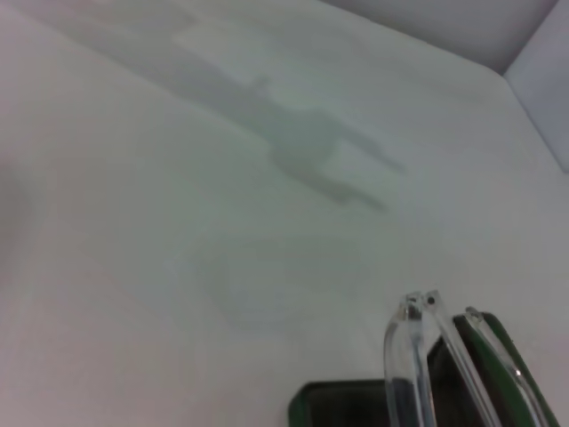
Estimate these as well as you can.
pixel <332, 269> observed depth:
32 centimetres
pixel <476, 243> to pixel <549, 286> straight line:
6 centimetres
pixel <476, 243> camera range:
40 centimetres
pixel <529, 165> distance from viewpoint:
53 centimetres
pixel <549, 286> z-depth:
40 centimetres
pixel <191, 292> z distance from camera:
27 centimetres
pixel <347, 261> camera range:
33 centimetres
